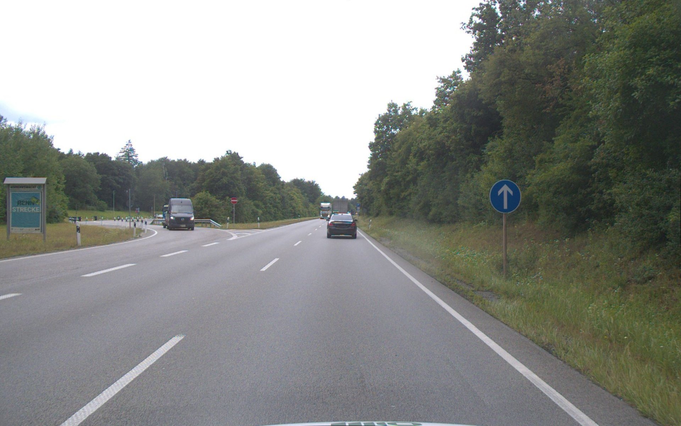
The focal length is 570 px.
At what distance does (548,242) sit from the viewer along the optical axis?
56.3 feet

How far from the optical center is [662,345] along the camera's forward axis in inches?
236

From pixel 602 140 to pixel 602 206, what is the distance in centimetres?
244

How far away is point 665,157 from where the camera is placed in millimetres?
12468

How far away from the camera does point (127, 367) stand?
550 cm

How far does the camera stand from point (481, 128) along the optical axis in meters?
32.5

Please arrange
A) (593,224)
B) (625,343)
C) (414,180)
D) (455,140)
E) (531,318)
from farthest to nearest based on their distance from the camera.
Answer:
(414,180), (455,140), (593,224), (531,318), (625,343)

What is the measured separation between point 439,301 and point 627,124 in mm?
6373

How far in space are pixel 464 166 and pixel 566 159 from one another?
632 inches

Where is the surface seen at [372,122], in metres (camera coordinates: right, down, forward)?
(3.16, -9.74, 67.30)

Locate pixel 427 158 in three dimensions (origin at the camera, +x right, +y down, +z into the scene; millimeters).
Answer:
(5932, -3527, 41436)

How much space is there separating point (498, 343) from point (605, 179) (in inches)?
420

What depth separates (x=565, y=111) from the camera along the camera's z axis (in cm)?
2127

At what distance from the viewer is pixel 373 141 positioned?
66.0 m

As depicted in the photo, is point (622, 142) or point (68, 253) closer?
point (622, 142)

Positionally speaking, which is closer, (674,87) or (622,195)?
(674,87)

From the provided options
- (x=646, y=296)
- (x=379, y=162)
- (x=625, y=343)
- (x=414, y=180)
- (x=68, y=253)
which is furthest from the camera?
(x=379, y=162)

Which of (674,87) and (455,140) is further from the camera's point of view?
(455,140)

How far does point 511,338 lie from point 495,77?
648 inches

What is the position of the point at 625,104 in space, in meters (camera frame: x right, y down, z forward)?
(5.90, -2.11, 12.08)

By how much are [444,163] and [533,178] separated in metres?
18.4

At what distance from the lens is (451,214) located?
3565 cm

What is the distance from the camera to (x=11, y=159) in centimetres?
6161
